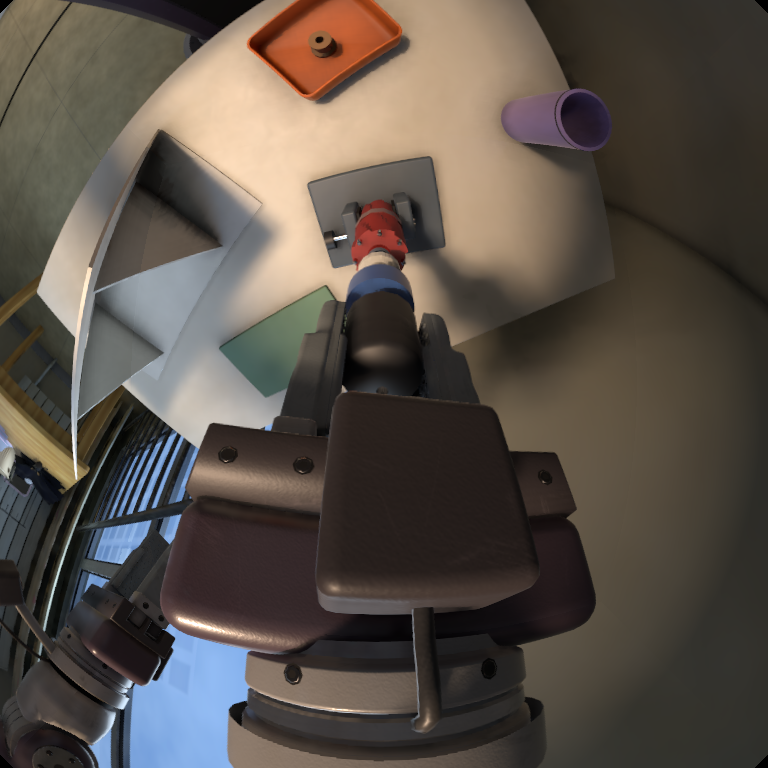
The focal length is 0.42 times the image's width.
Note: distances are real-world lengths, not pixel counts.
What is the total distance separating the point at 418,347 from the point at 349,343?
1.09 inches

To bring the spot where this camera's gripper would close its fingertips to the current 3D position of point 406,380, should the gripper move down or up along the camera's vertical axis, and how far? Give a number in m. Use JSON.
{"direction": "down", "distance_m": 0.025}

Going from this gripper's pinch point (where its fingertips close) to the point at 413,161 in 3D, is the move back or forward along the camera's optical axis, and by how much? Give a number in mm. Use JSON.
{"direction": "forward", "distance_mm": 149}

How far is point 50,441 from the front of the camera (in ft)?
2.340

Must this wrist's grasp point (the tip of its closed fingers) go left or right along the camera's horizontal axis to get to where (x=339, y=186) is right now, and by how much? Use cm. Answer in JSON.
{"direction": "left", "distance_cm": 5.0}

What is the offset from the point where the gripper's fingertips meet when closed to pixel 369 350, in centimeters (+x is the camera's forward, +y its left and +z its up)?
(-3.7, 0.4, -1.4)

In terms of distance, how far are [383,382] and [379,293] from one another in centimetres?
4.7

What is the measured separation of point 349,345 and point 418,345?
0.028 meters

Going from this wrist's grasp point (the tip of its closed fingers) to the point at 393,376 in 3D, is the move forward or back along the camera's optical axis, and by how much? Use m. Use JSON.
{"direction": "back", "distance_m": 0.032}

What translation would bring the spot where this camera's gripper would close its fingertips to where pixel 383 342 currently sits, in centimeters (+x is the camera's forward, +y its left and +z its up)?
(-3.7, -0.1, -1.1)

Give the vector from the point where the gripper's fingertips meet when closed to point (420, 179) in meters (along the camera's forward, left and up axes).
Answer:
(0.163, -0.044, 0.211)

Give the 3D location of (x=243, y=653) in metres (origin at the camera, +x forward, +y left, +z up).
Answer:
(0.817, 0.522, -1.000)

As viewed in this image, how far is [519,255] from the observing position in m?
0.395

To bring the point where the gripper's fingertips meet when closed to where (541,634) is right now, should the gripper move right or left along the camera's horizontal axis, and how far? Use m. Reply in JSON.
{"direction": "right", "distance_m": 0.034}

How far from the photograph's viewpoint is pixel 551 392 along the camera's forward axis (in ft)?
1.417

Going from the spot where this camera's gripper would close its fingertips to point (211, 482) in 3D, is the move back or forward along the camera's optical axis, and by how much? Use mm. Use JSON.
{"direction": "back", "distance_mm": 96}

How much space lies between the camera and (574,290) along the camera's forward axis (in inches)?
16.83

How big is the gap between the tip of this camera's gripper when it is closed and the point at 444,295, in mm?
315

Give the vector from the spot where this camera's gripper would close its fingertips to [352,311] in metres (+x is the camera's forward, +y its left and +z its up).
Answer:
(-0.010, 0.013, 0.008)

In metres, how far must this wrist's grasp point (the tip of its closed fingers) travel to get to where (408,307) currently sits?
0.018
